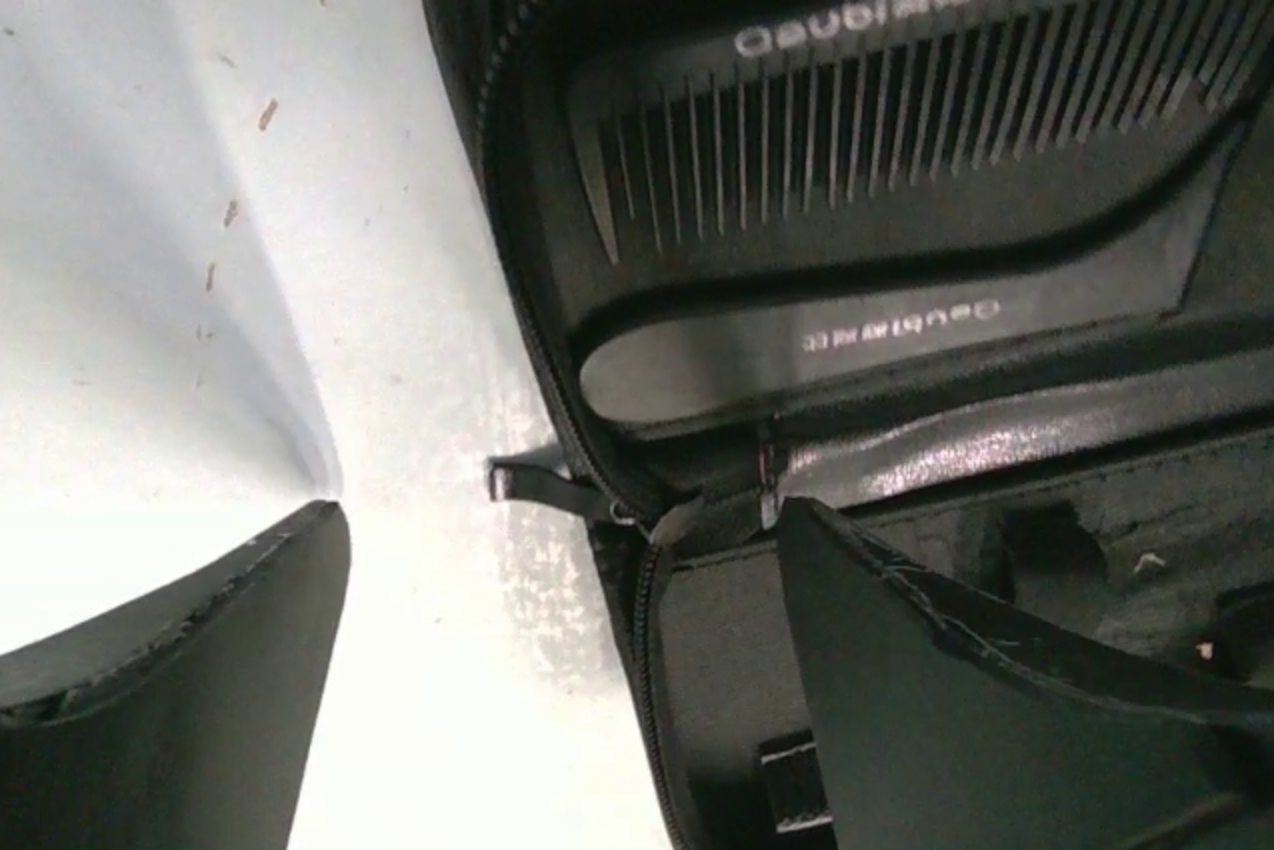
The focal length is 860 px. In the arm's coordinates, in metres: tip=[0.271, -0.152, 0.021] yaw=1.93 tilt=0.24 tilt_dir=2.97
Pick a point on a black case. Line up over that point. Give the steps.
Black case: at (1005, 545)
Spot straight below the gripper: (558, 495)
Gap right in the picture ≈ 0.085 m
Gap up in the picture ≈ -0.016 m
Picture right, in the arm's axes = (cos(yaw), sin(yaw)) = (cos(1.93), sin(1.93)) = (-0.352, 0.936)
Picture up, in the arm's axes = (-sin(yaw), cos(yaw)) = (-0.936, -0.352)
Move = gap right × picture right + gap up × picture up = 0.085 × (-0.352, 0.936) + (-0.016) × (-0.936, -0.352) = (-0.015, 0.085) m
Goal = tip + move = (0.271, -0.152) + (-0.015, 0.085) = (0.256, -0.067) m
Length of the move = √((-0.015)² + 0.085²) = 0.086 m
Already lined up (within 0.02 m)? 0.086 ≥ 0.02, so no
